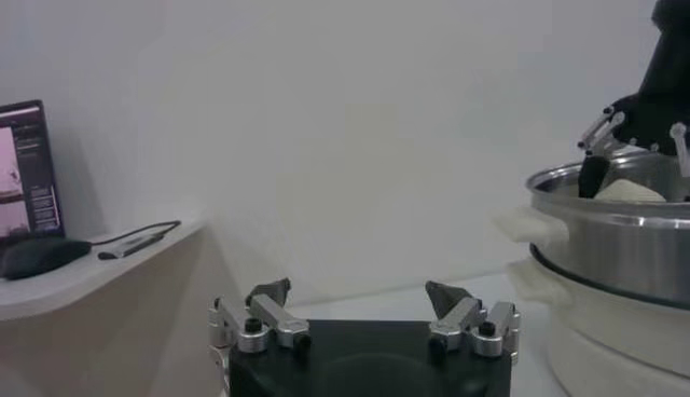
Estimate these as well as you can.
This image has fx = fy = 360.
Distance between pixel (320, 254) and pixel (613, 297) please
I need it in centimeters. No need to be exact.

49 cm

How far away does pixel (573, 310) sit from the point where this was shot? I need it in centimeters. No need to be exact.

32 cm

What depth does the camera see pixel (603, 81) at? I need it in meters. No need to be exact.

0.60 m

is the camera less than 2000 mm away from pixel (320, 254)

yes

